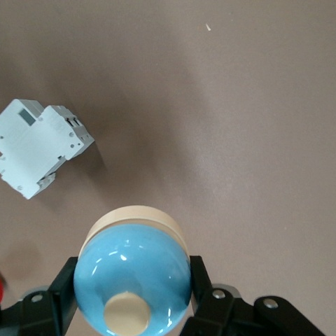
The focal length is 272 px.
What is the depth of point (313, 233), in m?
0.268
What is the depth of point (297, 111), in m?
0.245
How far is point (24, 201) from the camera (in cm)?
27.4
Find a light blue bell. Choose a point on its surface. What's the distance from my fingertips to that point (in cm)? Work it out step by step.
Where the fingertips would meet: pixel (134, 267), depth ≈ 16.4 cm
Light blue bell: pixel (133, 269), depth ≈ 11.7 cm
Forward = object depth - fingertip depth = 11.7 - 16.4 = -4.7 cm
Right of the fingertips ≈ 0.2 cm
Down from the fingertips ≈ -1.6 cm
Total distance = √(forward² + right² + down²) = √((-4.7)² + 0.2² + (-1.6)²) = 5.0 cm
